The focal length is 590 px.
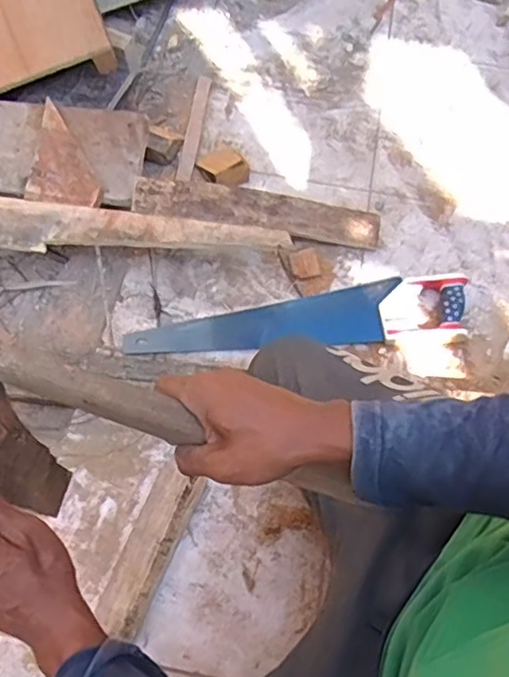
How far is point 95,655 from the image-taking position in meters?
0.37

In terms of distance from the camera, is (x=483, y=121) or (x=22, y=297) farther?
(x=483, y=121)

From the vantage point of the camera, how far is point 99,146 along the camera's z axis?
38.52 inches

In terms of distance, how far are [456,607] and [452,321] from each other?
22.87 inches

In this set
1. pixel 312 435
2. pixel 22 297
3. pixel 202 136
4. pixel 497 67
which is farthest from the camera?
pixel 497 67

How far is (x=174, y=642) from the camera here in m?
0.72

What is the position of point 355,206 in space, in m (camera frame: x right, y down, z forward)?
(0.179, -0.234, 1.059)

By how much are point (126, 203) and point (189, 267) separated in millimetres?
144

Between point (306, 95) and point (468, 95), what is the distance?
32.3cm

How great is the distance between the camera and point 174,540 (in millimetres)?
762

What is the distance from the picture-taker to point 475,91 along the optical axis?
1.21 metres

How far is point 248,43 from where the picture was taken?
4.140ft

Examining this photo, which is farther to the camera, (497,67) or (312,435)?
(497,67)

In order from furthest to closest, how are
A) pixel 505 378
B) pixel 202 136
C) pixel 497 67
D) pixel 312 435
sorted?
pixel 497 67 → pixel 202 136 → pixel 505 378 → pixel 312 435

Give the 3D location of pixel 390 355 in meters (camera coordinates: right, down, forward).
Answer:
(0.210, 0.027, 0.911)

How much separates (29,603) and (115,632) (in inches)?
14.41

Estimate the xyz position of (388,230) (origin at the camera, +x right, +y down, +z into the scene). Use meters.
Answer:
(0.232, -0.188, 1.029)

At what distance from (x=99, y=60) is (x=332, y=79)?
46.5cm

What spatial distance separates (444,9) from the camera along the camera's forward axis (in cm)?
136.9

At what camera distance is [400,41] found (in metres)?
1.28

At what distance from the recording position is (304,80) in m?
1.22

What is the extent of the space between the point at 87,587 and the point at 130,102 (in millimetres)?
914

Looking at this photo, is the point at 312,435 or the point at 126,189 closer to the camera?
the point at 312,435
